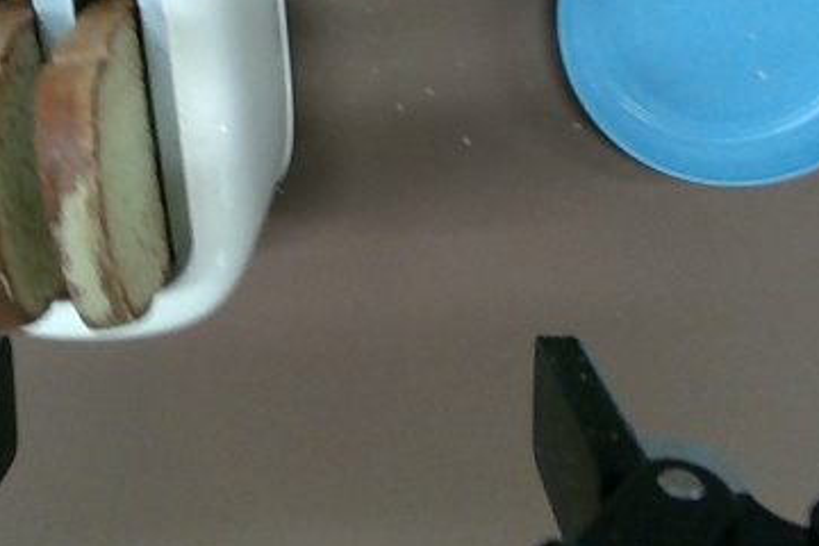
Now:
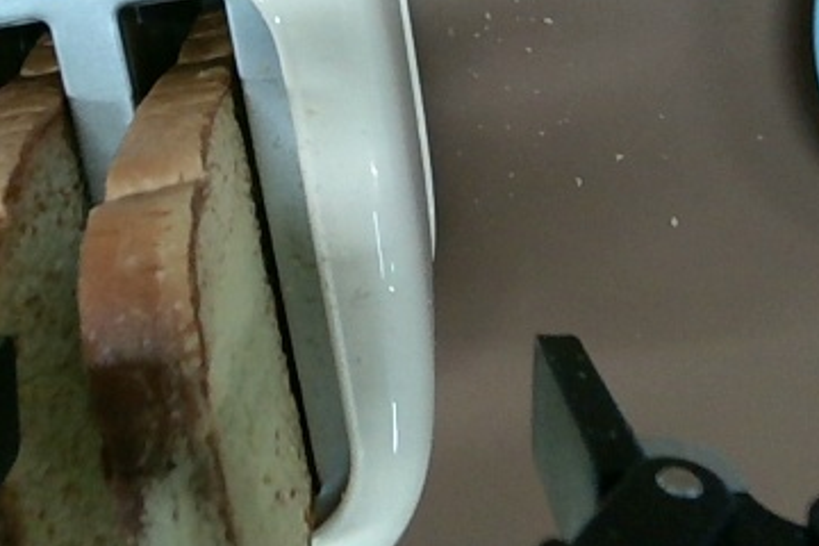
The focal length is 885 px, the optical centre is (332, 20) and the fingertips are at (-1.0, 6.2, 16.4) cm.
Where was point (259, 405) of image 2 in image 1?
[134, 190]
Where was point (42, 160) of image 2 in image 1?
[20, 45]
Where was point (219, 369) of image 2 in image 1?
[106, 155]
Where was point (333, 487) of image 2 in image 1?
[181, 261]
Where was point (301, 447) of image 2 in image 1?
[163, 232]
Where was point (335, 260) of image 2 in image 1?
[187, 119]
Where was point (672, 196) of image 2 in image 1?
[465, 123]
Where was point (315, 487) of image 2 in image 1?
[171, 259]
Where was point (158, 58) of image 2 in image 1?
out of view
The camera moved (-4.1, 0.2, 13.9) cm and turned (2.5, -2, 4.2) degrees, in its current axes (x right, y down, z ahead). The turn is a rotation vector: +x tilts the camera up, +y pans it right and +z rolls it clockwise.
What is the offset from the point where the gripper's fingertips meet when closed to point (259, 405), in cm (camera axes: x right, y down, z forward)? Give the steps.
In image 1: (134, 190)
Lens distortion: small
Corrected for the turn = (134, 190) rotated by (-2.5, 2, -4.2) degrees = (179, 242)
Shift in y = 242 - 405 = -163 px
Pixels from centre = 242 - 20 = 222 px
Depth = (focal length * move down - pixels from centre * move ahead) / shift = (885 * 0.2 - 222 * 13.9) / (-163) = (177 - 3085.8) / (-163) = -2908.8 / (-163) = 17.8 cm
Right of the camera = (x - centre x) * depth / focal length = (259 - 332) * 17.8 / 885 = -1.5 cm
Down from the camera = (y - centre y) * depth / focal length = (405 - 20) * 17.8 / 885 = 7.7 cm
From the fingertips = (right, down, depth) - fingertips = (-1.5, 7.7, 17.8) - (-1.0, 6.2, 16.4) = (-0.5, 1.5, 1.4) cm
Would closing now pinch that exact spot? maybe
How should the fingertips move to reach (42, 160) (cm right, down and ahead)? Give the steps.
In image 1: (20, 45)
Lens distortion: small
Corrected for the turn = (20, 45) rotated by (-2.5, 2, -4.2) degrees = (58, 105)
Shift in y = 105 - 160 = -55 px
Pixels from centre = 105 - 20 = 85 px
Depth = (focal length * move down - pixels from centre * move ahead) / shift = (885 * 0.2 - 85 * 13.9) / (-55) = (177 - 1181.5) / (-55) = -1004.5 / (-55) = 18.3 cm
Right of the camera = (x - centre x) * depth / focal length = (42 - 332) * 18.3 / 885 = -6.0 cm
Down from the camera = (y - centre y) * depth / focal length = (160 - 20) * 18.3 / 885 = 2.9 cm
From the fingertips = (right, down, depth) - fingertips = (-6.0, 2.9, 18.3) - (-1.0, 6.2, 16.4) = (-5.0, -3.3, 1.9) cm
Would closing now pinch that exact spot? no
